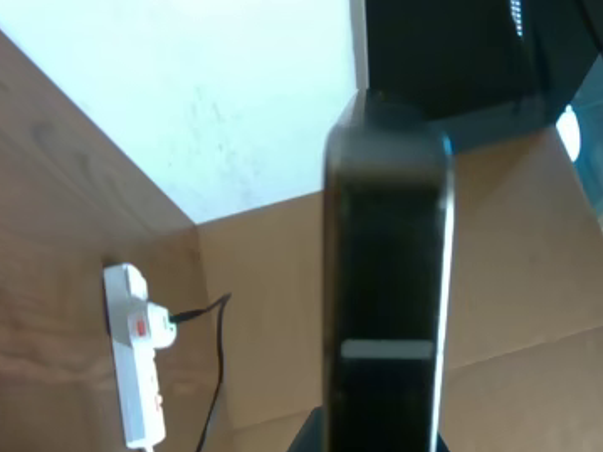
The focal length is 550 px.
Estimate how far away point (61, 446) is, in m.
0.464
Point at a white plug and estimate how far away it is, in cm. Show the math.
Position in the image: (138, 318)
Endpoints: (133, 266), (158, 440)
Apparent span = √((158 - 133)² + (440 - 266)²) = 176 px
Physical span ≈ 20.2 cm
Distance = focal length × physical span / apparent span = 550 × 20.2 / 176 = 63.1 cm
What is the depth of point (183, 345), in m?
0.846
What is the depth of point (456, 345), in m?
1.017
